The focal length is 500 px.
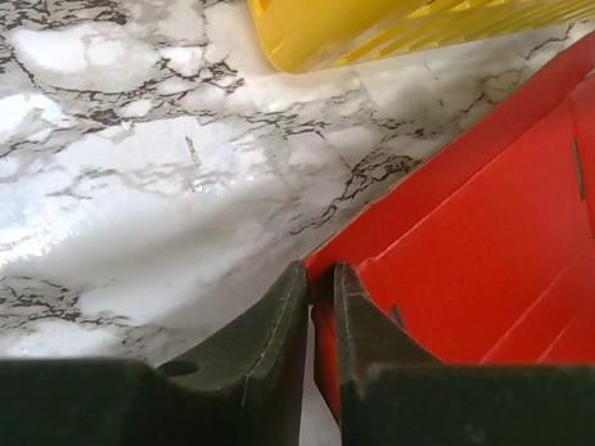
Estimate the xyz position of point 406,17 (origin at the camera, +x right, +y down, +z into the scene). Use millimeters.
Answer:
(28, -52, 125)

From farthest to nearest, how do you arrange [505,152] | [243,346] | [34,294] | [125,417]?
[505,152], [34,294], [243,346], [125,417]

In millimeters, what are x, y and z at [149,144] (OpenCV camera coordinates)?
(-47, -25, 166)

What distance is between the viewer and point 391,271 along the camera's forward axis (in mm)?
175

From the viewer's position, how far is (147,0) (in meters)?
0.169

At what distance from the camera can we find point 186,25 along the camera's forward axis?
17.4cm

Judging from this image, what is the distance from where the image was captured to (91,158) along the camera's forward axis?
0.159 metres

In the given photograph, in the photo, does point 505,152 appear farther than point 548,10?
Yes

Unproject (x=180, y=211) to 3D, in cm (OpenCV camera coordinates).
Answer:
(-3.8, -0.4, 16.8)

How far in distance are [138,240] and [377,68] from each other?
0.374 feet

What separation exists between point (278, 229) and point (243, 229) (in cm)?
1.3

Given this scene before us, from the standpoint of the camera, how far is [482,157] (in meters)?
0.192

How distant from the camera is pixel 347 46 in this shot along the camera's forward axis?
0.477 ft

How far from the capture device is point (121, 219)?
16.1 cm

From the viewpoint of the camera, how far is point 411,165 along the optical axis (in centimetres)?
20.5

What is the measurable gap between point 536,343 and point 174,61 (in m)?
0.189

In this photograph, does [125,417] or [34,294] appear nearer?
[125,417]

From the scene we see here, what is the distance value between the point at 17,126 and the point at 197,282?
7.0 cm

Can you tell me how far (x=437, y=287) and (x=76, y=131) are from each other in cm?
13.4

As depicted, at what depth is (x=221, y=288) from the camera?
171 mm

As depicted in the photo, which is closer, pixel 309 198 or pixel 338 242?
pixel 338 242

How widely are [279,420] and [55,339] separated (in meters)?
0.096

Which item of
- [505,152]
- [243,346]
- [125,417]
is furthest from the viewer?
[505,152]
